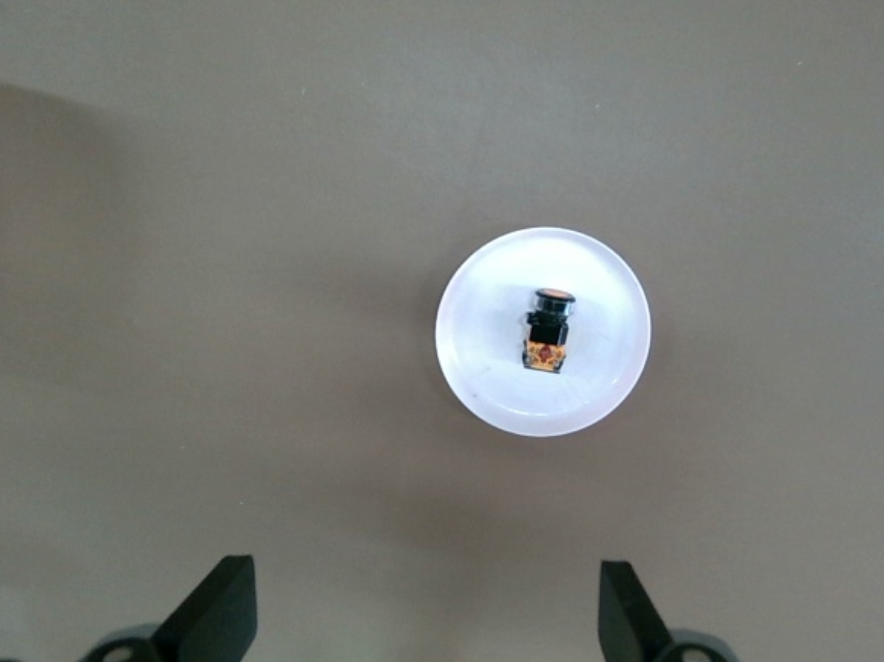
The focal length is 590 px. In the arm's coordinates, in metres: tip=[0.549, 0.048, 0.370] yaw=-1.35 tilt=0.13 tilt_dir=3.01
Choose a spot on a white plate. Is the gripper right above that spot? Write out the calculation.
White plate: at (489, 296)
Spot straight below the gripper: (474, 328)
Offset right in the image: about 0.014 m
Offset up in the image: about 0.029 m
Image right, in the arm's axes = (cos(yaw), sin(yaw)) = (cos(-1.35), sin(-1.35)) = (0.219, -0.976)
Image up, in the arm's axes = (-sin(yaw), cos(yaw)) = (0.976, 0.219)
Move = offset right * image right + offset up * image up = 0.014 * (0.219, -0.976) + 0.029 * (0.976, 0.219) = (0.031, -0.007) m
Goal = tip + move = (0.549, 0.048) + (0.031, -0.007) = (0.580, 0.041) m
Length of the move = sqrt(0.031^2 + (-0.007)^2) = 0.032 m
Lined up (within 0.02 m)? 0.032 >= 0.02, so no
